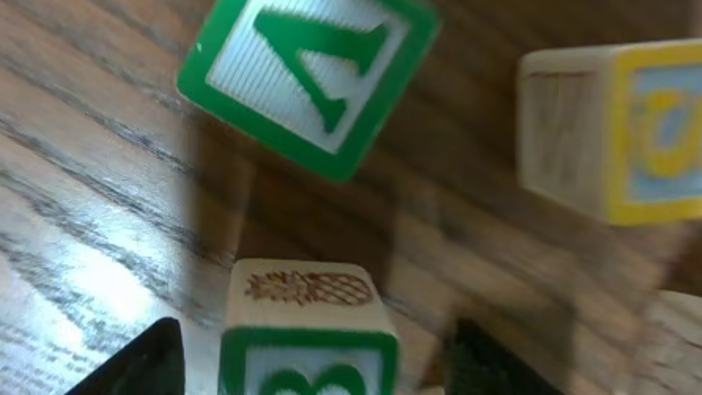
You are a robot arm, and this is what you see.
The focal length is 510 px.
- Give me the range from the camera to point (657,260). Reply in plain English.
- From the viewpoint of this photo, point (657,260) is 129 millimeters away.
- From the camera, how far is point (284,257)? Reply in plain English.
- Along the camera's viewing axis, point (284,257) is 113 millimeters out.
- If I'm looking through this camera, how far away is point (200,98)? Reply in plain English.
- The z-distance from the camera to point (200,98) is 73 millimeters.
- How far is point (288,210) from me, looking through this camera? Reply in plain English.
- Seen from the camera, point (288,210) lies at a depth of 111 millimeters.
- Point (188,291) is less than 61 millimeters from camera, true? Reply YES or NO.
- NO
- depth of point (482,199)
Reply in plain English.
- In camera coordinates, point (482,199) has a depth of 117 millimeters.
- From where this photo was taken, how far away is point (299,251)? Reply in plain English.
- The depth of point (299,251) is 113 millimeters.
